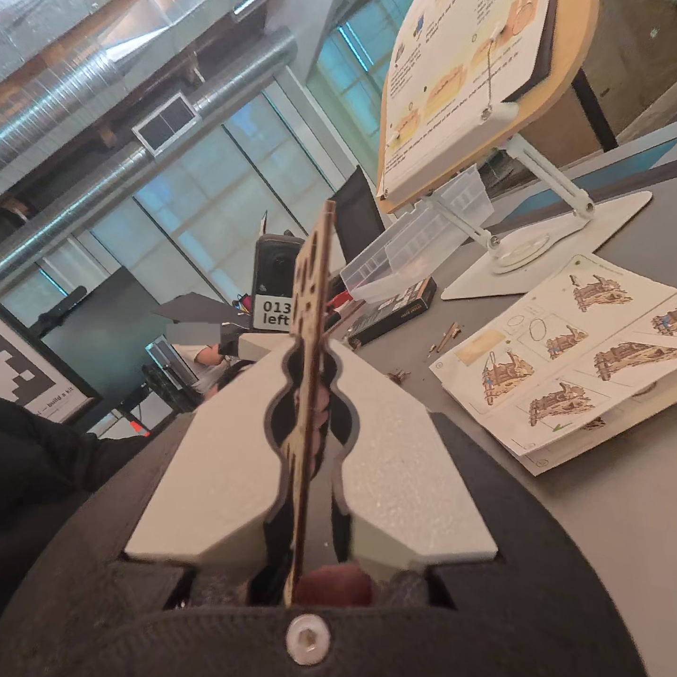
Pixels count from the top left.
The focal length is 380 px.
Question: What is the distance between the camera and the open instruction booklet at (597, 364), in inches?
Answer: Roughly 10.3 in.

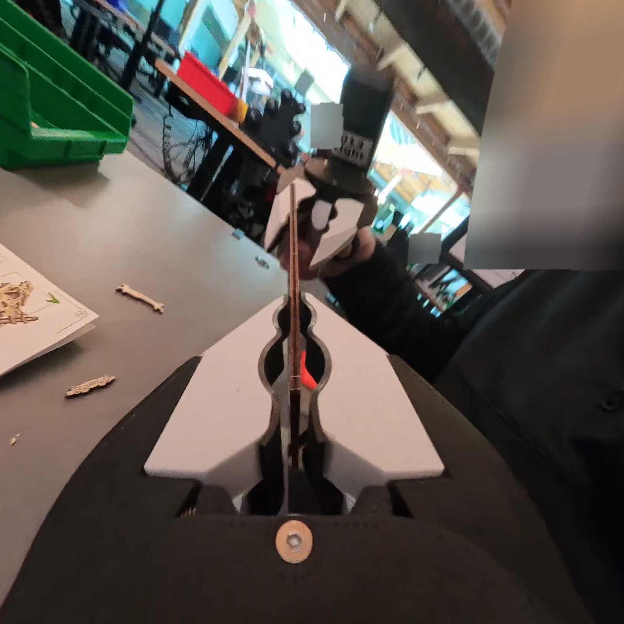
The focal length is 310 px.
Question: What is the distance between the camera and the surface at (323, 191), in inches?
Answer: Roughly 12.0 in.

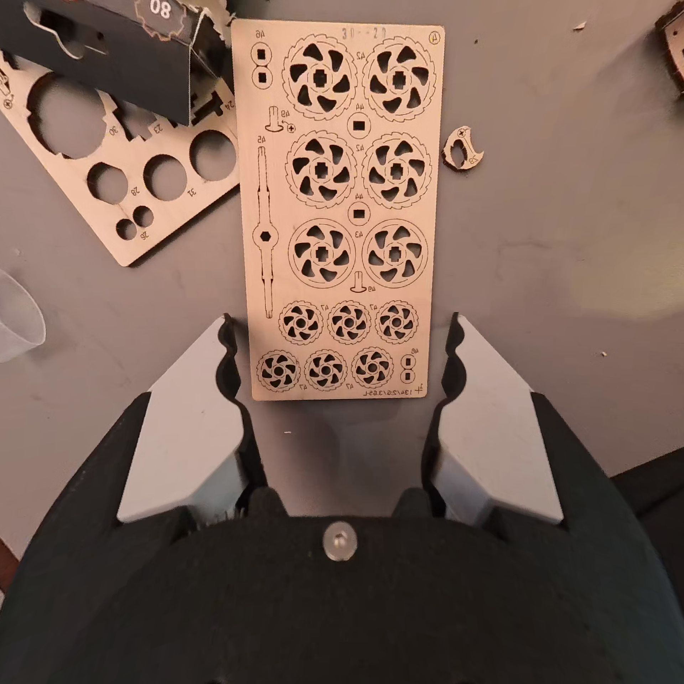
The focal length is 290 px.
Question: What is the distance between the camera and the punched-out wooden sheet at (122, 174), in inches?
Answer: Roughly 5.3 in.

